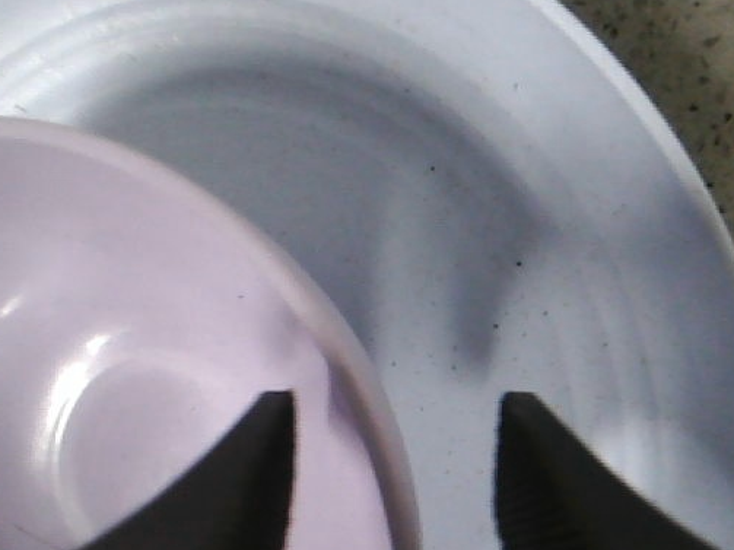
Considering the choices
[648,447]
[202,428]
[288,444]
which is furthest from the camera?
[202,428]

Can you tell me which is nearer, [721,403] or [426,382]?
[721,403]

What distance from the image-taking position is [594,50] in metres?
0.115

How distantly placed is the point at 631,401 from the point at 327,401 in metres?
0.055

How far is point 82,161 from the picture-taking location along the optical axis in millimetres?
113

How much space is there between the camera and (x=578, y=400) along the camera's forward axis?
0.136 m

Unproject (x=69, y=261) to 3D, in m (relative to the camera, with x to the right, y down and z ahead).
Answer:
(-0.060, -0.003, 0.150)

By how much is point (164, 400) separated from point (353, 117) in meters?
0.072

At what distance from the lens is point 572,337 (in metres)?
0.135

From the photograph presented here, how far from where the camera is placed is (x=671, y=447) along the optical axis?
0.125 m

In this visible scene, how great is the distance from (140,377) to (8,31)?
8.0 centimetres

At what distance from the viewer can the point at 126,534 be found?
7.7cm

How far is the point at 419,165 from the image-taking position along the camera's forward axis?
0.143 metres

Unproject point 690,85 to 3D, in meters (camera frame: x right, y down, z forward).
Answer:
(0.064, -0.037, 0.140)

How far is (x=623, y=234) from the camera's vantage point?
0.406 feet

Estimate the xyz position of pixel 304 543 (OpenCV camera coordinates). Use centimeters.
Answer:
(-1.2, 5.3, 14.5)

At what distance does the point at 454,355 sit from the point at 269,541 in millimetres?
57

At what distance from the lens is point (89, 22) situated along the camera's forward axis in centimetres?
15.7

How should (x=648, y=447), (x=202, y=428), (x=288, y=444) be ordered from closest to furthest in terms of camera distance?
1. (x=288, y=444)
2. (x=648, y=447)
3. (x=202, y=428)

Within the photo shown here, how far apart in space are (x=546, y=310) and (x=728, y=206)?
0.041 metres

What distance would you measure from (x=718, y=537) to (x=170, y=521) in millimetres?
89

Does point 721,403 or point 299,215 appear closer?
point 721,403

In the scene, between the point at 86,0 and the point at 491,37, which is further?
the point at 86,0
